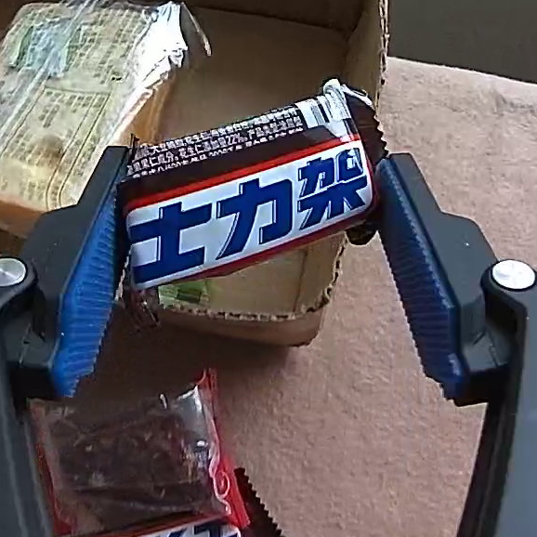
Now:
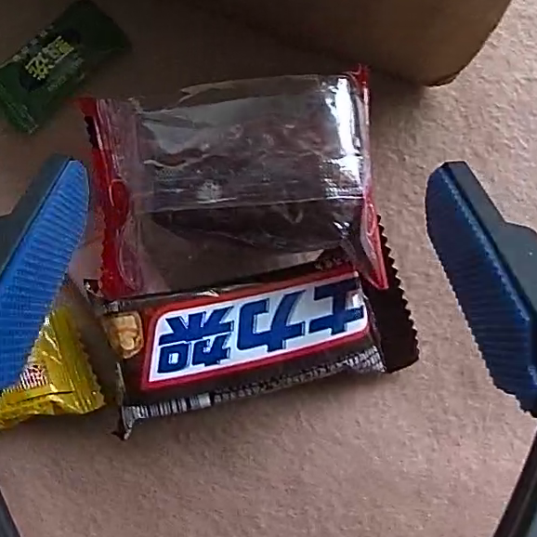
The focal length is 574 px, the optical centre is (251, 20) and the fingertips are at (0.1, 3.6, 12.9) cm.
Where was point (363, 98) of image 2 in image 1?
[207, 401]
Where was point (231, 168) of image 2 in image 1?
[109, 462]
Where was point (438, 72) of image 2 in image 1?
[295, 339]
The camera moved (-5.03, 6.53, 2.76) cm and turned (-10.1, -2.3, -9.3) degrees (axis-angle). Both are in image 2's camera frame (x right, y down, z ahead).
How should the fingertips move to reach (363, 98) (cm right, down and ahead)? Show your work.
Match in image 1: (207, 401)
Lens distortion: too large to triangulate
Estimated depth ≈ 13.5 cm
Right of the camera = (x - centre x) × depth / focal length = (363 - 251) × 13.5 / 574 = 2.6 cm
Down from the camera = (y - centre y) × depth / focal length = (98 - 20) × 13.5 / 574 = 1.8 cm
Offset = (right, down, depth) - fingertips = (2.6, 1.8, 13.5) - (0.1, 3.6, 12.9) = (2.5, -1.8, 0.6) cm
Would closing now pinch that exact spot? maybe
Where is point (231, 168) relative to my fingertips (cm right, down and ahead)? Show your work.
Match in image 1: (109, 462)
Lens distortion: too large to triangulate
Estimated depth ≈ 12.1 cm
Right of the camera = (x - centre x) × depth / focal length = (231 - 251) × 12.1 / 574 = -0.4 cm
Down from the camera = (y - centre y) × depth / focal length = (168 - 20) × 12.1 / 574 = 3.1 cm
Offset = (right, down, depth) - fingertips = (-0.4, 3.1, 12.1) - (0.1, 3.6, 12.9) = (-0.5, -0.5, -0.8) cm
Would closing now pinch that exact spot? yes
